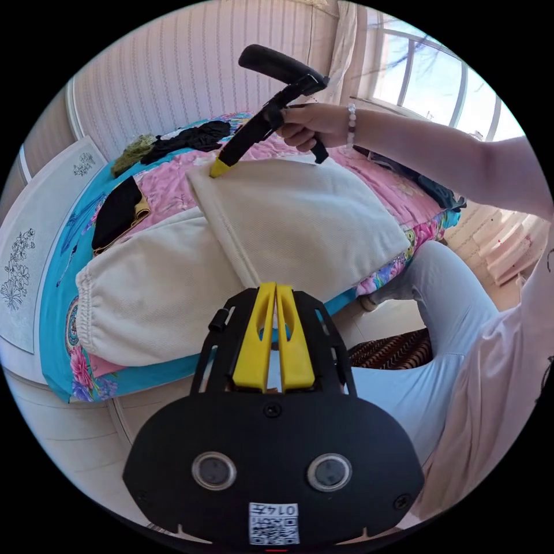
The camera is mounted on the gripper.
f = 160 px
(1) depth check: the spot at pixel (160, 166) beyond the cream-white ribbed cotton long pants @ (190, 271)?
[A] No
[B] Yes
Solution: B
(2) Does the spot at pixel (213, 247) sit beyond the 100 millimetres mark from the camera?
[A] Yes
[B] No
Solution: A
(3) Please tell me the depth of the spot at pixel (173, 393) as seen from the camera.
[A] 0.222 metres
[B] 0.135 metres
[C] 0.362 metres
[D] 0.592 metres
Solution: D
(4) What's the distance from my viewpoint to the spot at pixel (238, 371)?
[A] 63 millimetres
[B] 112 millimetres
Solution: A
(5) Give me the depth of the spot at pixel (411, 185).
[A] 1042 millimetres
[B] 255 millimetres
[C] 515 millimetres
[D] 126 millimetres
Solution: C
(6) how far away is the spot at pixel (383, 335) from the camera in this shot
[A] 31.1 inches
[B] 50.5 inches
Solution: A
